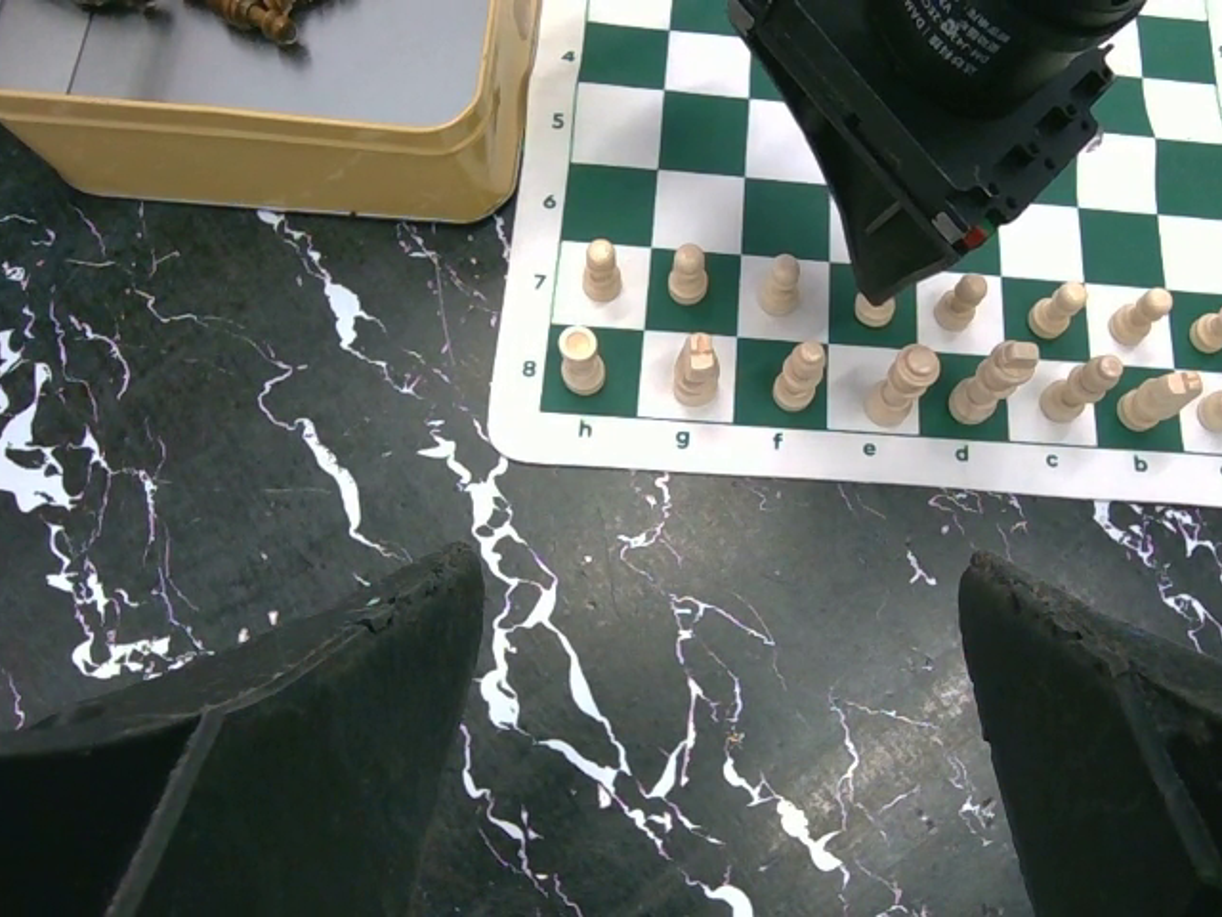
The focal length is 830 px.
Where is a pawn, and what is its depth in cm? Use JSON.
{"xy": [1131, 323], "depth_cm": 33.8}
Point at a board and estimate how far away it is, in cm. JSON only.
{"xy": [665, 153], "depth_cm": 35.0}
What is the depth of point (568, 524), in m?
0.31
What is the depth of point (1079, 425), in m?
0.33
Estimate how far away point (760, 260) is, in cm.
34.1
